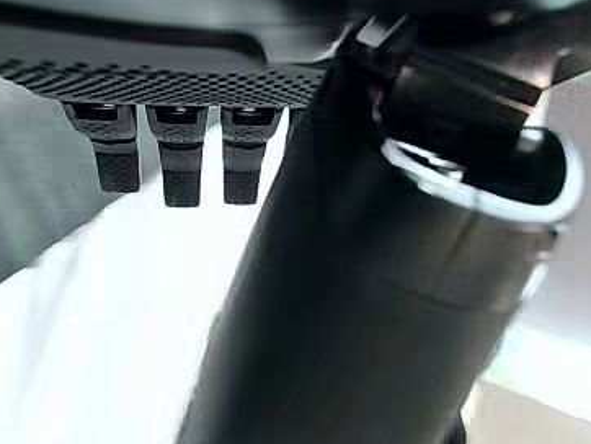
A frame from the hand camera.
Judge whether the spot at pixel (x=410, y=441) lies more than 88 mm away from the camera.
No
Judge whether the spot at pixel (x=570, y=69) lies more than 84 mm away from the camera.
No
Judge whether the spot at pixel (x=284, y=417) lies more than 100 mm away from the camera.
No
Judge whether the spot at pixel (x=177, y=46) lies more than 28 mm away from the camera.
Yes
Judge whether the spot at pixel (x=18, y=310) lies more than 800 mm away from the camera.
No
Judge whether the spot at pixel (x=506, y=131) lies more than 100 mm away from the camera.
No
